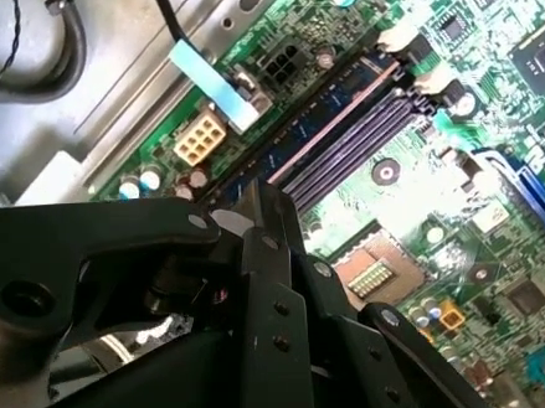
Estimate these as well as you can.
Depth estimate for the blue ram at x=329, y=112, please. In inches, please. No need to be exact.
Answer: 6 in
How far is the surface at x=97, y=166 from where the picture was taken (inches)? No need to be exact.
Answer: 8 in
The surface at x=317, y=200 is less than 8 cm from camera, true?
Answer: no
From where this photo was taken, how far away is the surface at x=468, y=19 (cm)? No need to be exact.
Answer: 18 cm
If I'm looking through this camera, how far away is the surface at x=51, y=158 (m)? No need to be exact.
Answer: 0.20 m
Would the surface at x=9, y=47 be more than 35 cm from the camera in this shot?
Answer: no
